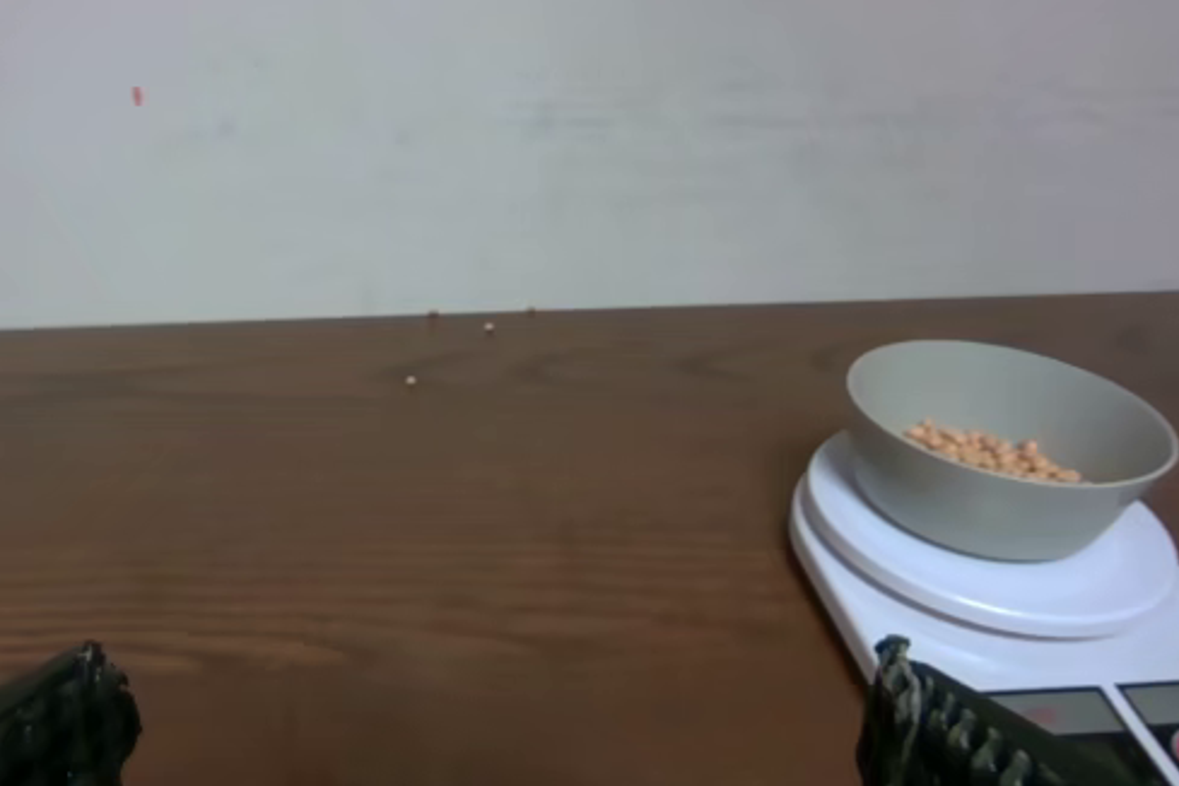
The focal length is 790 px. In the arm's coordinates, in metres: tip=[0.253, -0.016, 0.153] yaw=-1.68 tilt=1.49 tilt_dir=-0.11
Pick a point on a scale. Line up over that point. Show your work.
Scale: at (1093, 640)
Where the gripper would land: below the image
Offset right in the image ≈ 0.217 m
Offset up in the image ≈ 0.141 m
Image right, in the arm's axes = (cos(yaw), sin(yaw)) = (cos(-1.68), sin(-1.68)) = (-0.109, -0.994)
Image up, in the arm's axes = (-sin(yaw), cos(yaw)) = (0.994, -0.109)
Move = offset right × image right + offset up × image up = 0.217 × (-0.109, -0.994) + 0.141 × (0.994, -0.109) = (0.117, -0.231) m
Target = tip + move = (0.253, -0.016) + (0.117, -0.231) = (0.370, -0.247) m
Length of the move = √(0.117² + (-0.231)²) = 0.259 m
Lined up before the move (within 0.02 m)? 0.259 ≥ 0.02, so no
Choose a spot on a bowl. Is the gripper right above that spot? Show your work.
Bowl: at (975, 386)
Where the gripper would land: below the image
Offset right in the image ≈ 0.219 m
Offset up in the image ≈ 0.257 m
Image right, in the arm's axes = (cos(yaw), sin(yaw)) = (cos(-1.68), sin(-1.68)) = (-0.109, -0.994)
Image up, in the arm's axes = (-sin(yaw), cos(yaw)) = (0.994, -0.109)
Move = offset right × image right + offset up × image up = 0.219 × (-0.109, -0.994) + 0.257 × (0.994, -0.109) = (0.232, -0.246) m
Target = tip + move = (0.253, -0.016) + (0.232, -0.246) = (0.485, -0.262) m
Length of the move = √(0.232² + (-0.246)²) = 0.338 m
Lined up (within 0.02 m)? 0.338 ≥ 0.02, so no
